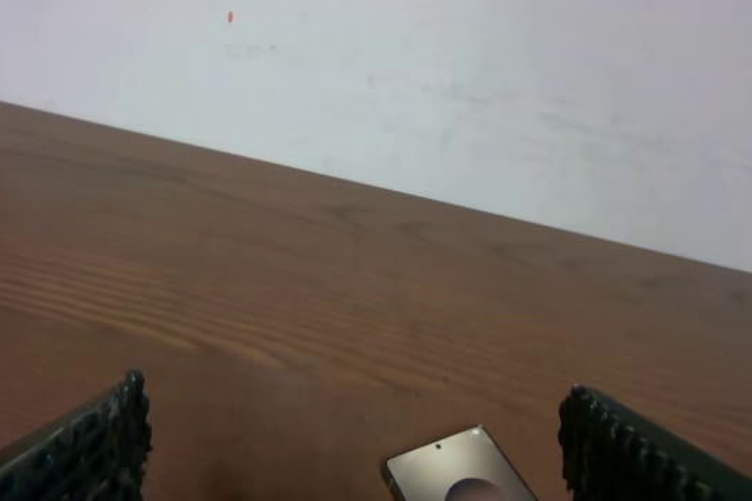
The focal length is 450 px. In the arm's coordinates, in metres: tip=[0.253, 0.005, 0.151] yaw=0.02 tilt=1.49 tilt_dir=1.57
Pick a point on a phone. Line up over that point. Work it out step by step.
Phone: at (456, 468)
Where the gripper would land: below the picture
Offset right in the picture ≈ 0.089 m
Offset up in the picture ≈ 0.099 m
Picture right, in the arm's axes = (cos(yaw), sin(yaw)) = (cos(0.02), sin(0.02)) = (1.000, 0.020)
Picture up, in the arm's axes = (-sin(yaw), cos(yaw)) = (-0.020, 1.000)
Move = offset right × picture right + offset up × picture up = 0.089 × (1.000, 0.020) + 0.099 × (-0.020, 1.000) = (0.087, 0.101) m
Goal = tip + move = (0.253, 0.005) + (0.087, 0.101) = (0.340, 0.106) m
Length of the move = √(0.087² + 0.101²) = 0.133 m
Lined up before moving (within 0.02 m)? 0.133 ≥ 0.02, so no
